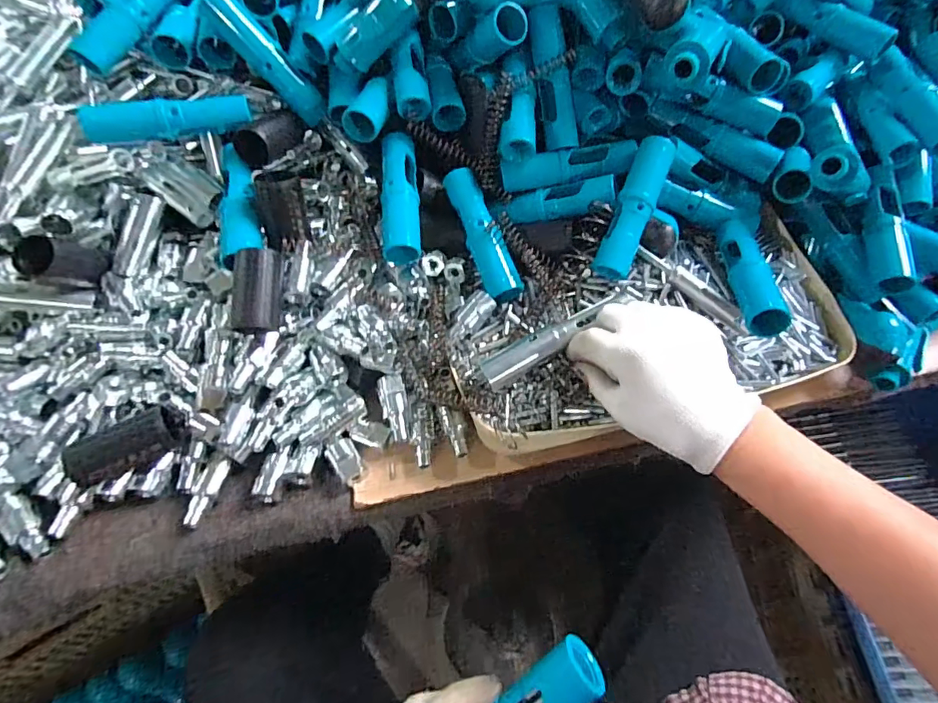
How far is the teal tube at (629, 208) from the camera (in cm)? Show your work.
Opposite edges: (662, 136), (607, 279)
Real span ≈ 12.4 cm
Apparent span = √((662 - 607)² + (279 - 136)²) = 153 px
Focal length ≈ 490 px
Depth = focal length × real span / apparent span = 490 × 12.4 / 153 = 39.7 cm
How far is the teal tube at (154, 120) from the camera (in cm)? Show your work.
Opposite edges: (79, 126), (252, 115)
Real span ≈ 14.4 cm
Apparent span = √((252 - 79)² + (126 - 115)²) = 173 px
Depth = focal length × real span / apparent span = 490 × 14.4 / 173 = 40.8 cm
